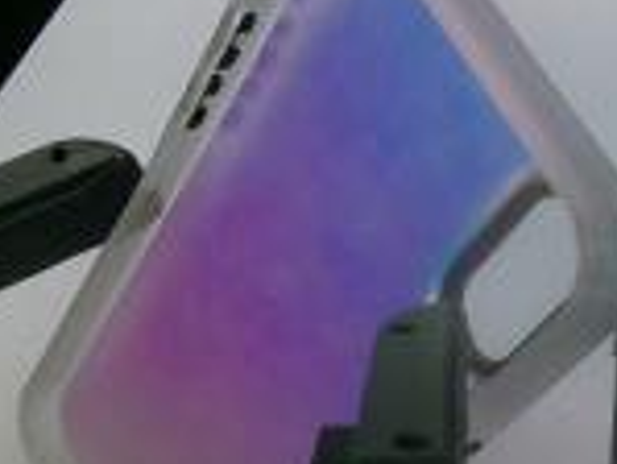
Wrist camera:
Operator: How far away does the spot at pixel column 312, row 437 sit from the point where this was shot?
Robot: Estimated at 5.6 inches.
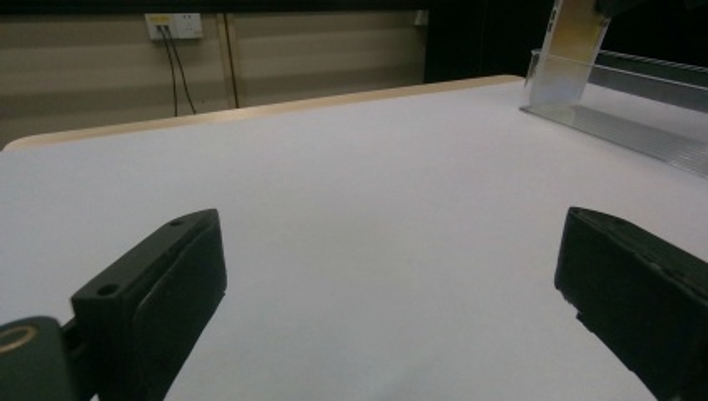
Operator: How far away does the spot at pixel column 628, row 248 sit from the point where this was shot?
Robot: Estimated at 2.9 inches.
